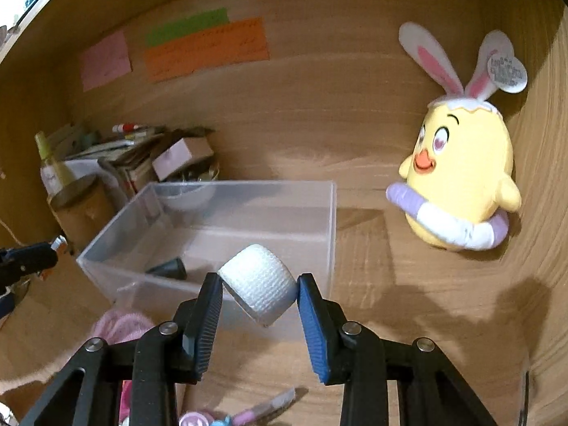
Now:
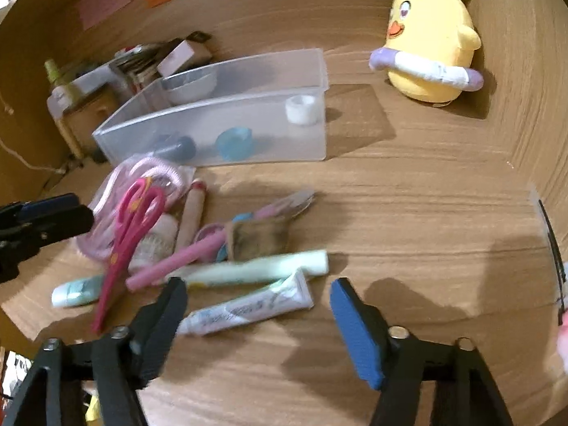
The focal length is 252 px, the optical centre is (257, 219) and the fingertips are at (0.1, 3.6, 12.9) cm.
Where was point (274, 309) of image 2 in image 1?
out of view
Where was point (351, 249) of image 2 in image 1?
out of view
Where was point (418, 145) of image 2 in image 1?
[419, 317]
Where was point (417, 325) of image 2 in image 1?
out of view
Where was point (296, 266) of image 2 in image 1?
out of view
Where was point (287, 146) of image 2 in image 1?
[278, 324]
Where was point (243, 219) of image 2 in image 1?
out of view
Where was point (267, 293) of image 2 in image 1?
out of view
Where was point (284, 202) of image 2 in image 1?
[265, 406]
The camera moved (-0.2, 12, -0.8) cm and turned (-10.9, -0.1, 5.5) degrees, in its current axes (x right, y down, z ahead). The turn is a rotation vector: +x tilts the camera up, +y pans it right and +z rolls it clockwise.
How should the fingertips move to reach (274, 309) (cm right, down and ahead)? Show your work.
Match in image 1: out of view, so can't triangulate
Depth: about 13.2 cm
Right of the camera: about 1.0 cm
Down from the camera: about 4.9 cm
From the fingertips = (right, down, depth) - fingertips = (1.0, 4.9, 13.2) - (0.1, 3.6, 12.9) = (0.9, 1.3, 0.3) cm
Between the fingers? maybe
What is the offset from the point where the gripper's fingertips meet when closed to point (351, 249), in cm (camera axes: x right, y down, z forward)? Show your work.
Match in image 1: out of view, so can't triangulate
Depth: about 15.8 cm
Right of the camera: about 6.3 cm
Down from the camera: about 2.0 cm
From the fingertips = (right, down, depth) - fingertips = (6.3, 2.0, 15.8) - (0.1, 3.6, 12.9) = (6.2, -1.6, 2.9) cm
Between the fingers? no
